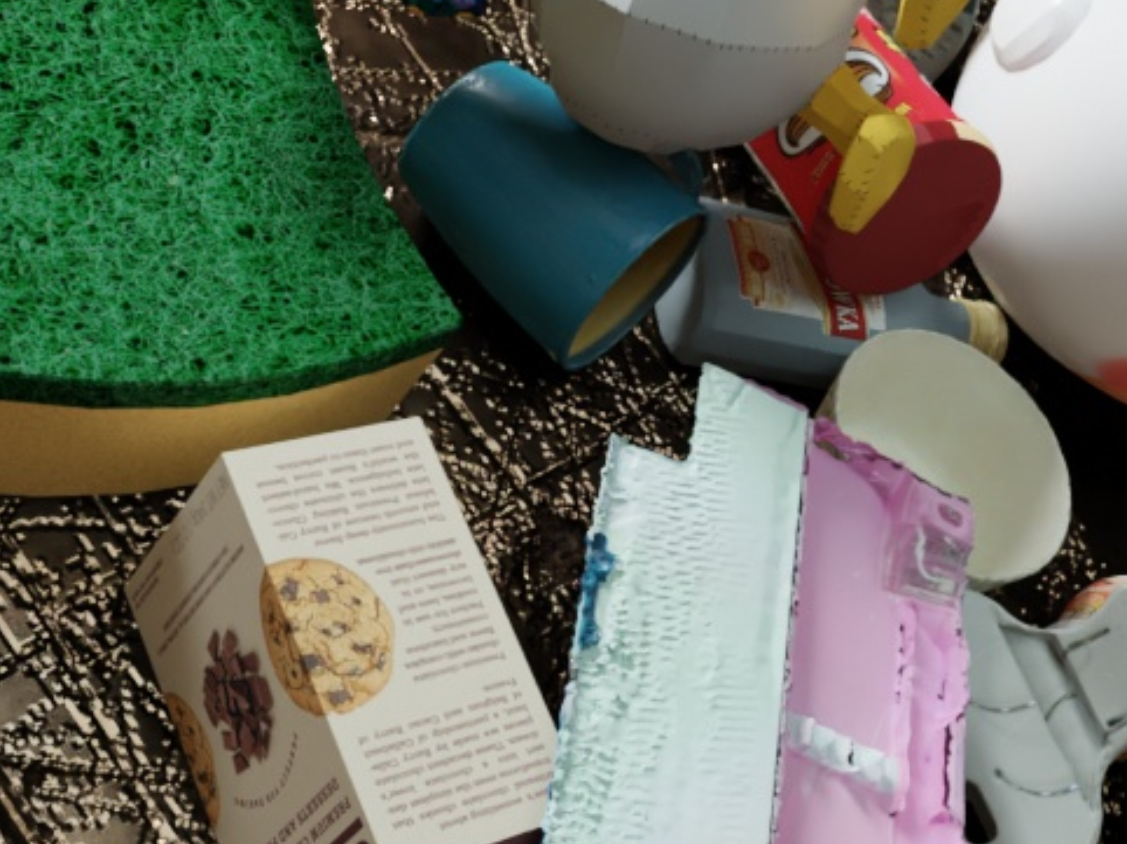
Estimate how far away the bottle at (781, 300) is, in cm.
92.7
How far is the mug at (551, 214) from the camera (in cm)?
85.1
